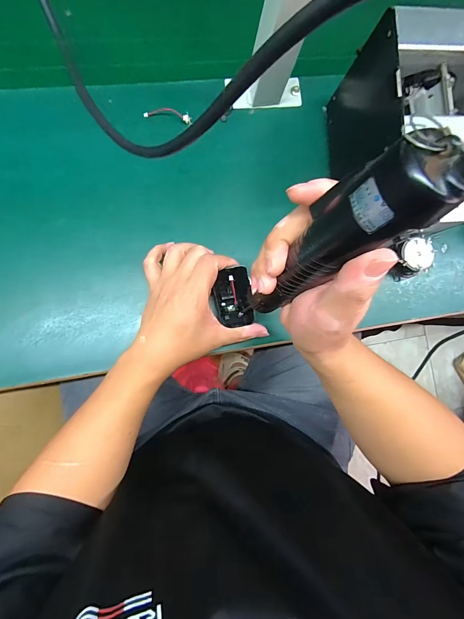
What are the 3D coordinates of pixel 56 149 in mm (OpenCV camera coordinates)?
(-210, -192, 381)

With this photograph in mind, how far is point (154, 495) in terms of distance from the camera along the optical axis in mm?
324

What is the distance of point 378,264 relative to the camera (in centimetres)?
16.6

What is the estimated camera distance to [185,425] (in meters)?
0.468

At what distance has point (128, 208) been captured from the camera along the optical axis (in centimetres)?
39.0

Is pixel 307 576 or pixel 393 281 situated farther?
pixel 393 281

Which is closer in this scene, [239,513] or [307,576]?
[307,576]

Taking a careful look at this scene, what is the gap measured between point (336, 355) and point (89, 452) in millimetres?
249

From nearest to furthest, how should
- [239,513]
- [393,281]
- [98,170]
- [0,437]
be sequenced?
[239,513], [98,170], [393,281], [0,437]

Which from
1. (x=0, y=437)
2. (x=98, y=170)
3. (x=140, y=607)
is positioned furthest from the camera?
(x=0, y=437)

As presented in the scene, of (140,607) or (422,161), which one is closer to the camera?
(422,161)

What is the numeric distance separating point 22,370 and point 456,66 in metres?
0.551

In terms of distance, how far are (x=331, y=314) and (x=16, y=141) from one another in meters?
0.413

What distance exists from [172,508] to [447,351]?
1236 millimetres

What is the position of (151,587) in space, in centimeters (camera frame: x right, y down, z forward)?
(-5.6, 19.2, 22.1)

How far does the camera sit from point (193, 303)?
1.076 feet

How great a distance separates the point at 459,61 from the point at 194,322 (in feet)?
1.165

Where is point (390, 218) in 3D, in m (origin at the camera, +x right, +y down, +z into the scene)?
(0.072, -0.041, 0.144)

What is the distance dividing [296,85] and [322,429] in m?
0.491

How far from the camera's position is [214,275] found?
0.338 metres

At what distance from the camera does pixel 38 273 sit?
375mm

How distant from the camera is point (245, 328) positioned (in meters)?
0.362

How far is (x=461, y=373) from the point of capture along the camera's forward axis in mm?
1178
